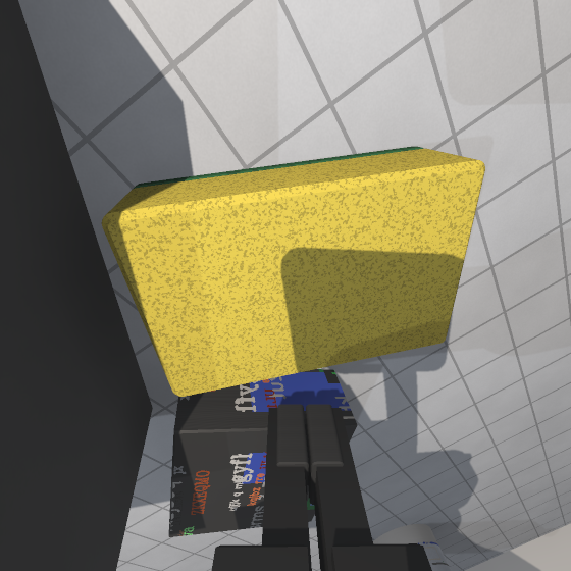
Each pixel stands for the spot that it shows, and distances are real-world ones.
<question>How far would I have to move to get from the spot at 83,35 to the spot at 494,438 in a straight line? Roughly is fine. Spell it out.</question>
<answer>thirty-four centimetres</answer>
<question>From the camera's point of view, is the box at 236,450 or the sponge at 296,262 farther away?</question>
<answer>the box</answer>
<question>From the camera's point of view, is the spot at 476,546 more than 66 centimetres away?</question>
<answer>nope</answer>
<question>Estimate the camera's range to the spot at 147,170. Roughly is fine. Spell it out.</question>
<answer>eleven centimetres</answer>
<question>Next: depth of the spot at 494,438 minus depth of the spot at 67,107. Roughly is fine. Spell it out.</question>
<answer>fifteen centimetres</answer>
<question>distance from camera to the spot at 501,163? Roughly is fine. Spell it out.</question>
<answer>thirteen centimetres</answer>
